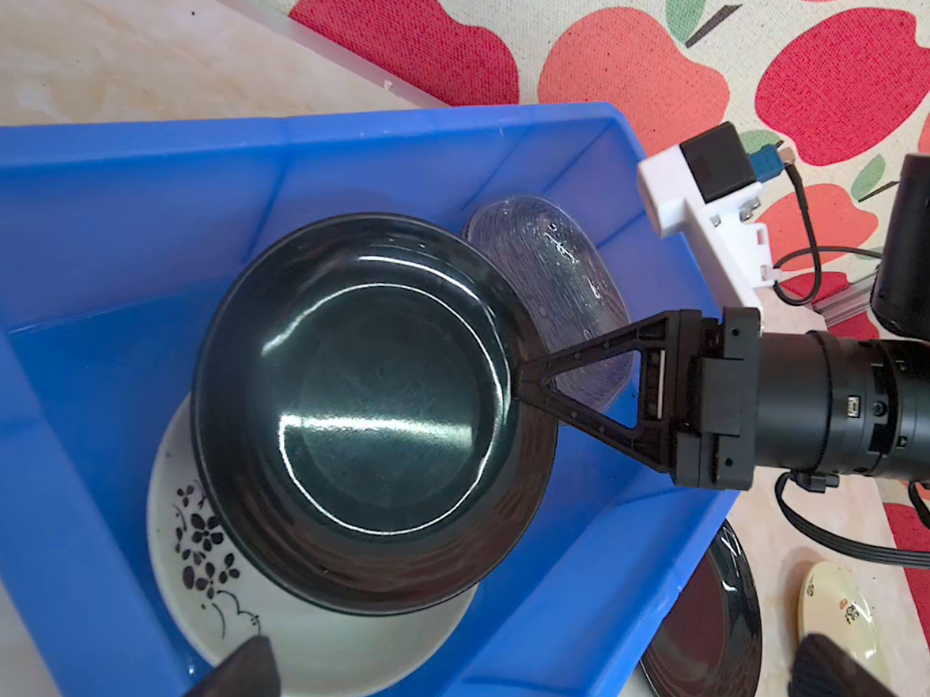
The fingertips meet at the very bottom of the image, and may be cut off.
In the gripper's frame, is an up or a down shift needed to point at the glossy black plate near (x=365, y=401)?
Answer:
down
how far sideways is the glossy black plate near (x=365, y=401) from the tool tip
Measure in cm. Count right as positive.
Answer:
-7.1
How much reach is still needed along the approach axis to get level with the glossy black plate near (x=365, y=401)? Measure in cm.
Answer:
13.3
